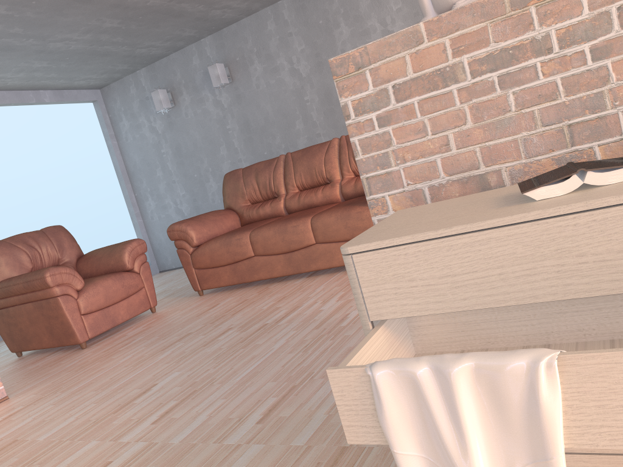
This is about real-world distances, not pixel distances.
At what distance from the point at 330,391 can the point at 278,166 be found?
3096 mm

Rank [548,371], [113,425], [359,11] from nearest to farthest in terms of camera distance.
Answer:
[548,371] → [113,425] → [359,11]

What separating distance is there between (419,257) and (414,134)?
518mm

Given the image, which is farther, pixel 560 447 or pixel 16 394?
pixel 16 394

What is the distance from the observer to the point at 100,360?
11.0 ft

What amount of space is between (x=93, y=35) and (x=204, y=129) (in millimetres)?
1651

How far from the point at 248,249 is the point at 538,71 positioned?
3.13m

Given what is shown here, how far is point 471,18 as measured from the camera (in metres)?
1.30

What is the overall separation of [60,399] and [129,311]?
1416 mm

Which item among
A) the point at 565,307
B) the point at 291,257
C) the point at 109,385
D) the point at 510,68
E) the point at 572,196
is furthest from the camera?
the point at 291,257

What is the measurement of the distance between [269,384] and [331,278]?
1.69 m

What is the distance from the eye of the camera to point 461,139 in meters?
1.37

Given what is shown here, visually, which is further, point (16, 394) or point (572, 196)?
point (16, 394)

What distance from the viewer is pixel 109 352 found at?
349 centimetres

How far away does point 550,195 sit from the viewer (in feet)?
3.21

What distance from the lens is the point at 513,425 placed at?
2.57 ft

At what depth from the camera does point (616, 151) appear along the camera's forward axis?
1.22m

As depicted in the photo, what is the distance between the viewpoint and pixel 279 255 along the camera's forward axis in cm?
407

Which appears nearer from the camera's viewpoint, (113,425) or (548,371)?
(548,371)

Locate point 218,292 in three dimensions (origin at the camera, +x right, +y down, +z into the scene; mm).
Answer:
(-778, 494, 4493)

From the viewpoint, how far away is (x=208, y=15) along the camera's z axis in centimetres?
525

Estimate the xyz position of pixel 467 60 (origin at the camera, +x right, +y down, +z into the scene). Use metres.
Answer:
(0.38, -0.42, 1.32)

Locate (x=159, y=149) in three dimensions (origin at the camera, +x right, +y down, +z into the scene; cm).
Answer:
(-187, -104, 664)
